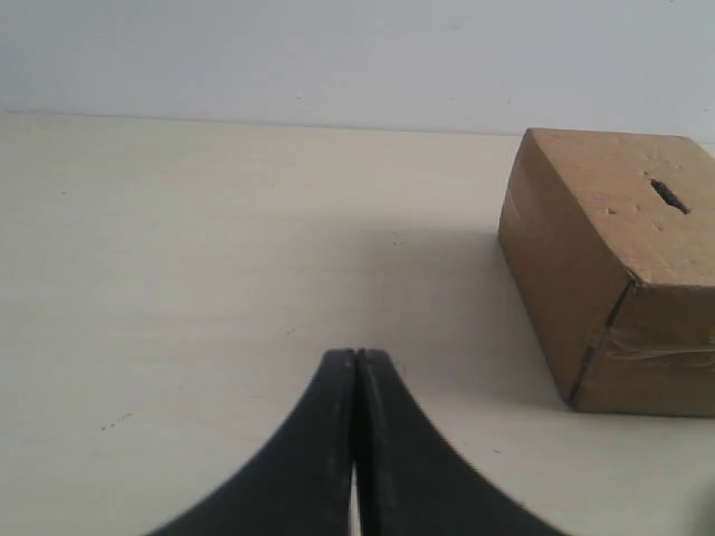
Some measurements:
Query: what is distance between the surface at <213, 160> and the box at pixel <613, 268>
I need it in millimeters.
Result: about 405mm
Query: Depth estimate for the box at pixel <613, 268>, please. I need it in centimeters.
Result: about 26.4cm
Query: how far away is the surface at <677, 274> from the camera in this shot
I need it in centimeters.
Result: about 25.9cm
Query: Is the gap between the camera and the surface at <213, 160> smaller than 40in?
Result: yep
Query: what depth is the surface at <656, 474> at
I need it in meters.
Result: about 0.291m
